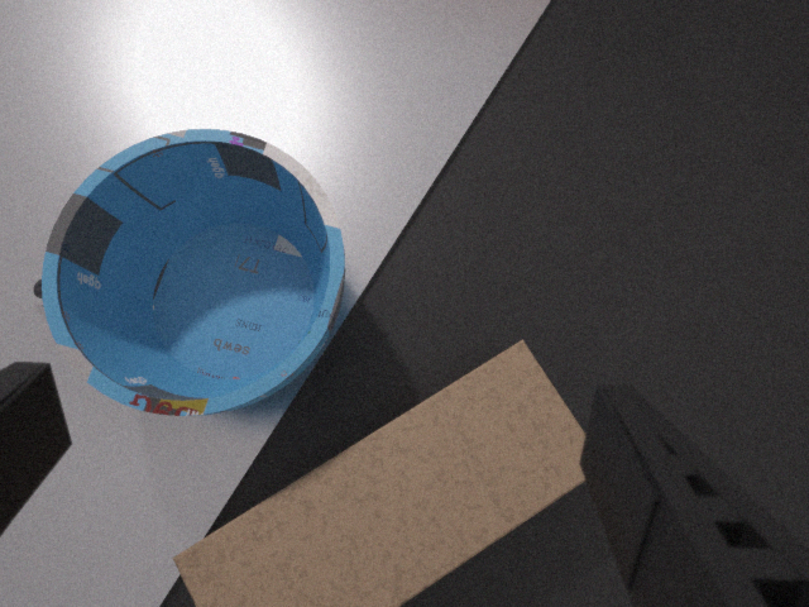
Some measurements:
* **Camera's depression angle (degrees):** 77
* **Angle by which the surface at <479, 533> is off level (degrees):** 0
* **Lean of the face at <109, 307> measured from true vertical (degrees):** 15
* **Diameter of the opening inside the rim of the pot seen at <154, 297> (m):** 0.091
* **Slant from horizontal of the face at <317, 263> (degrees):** 70
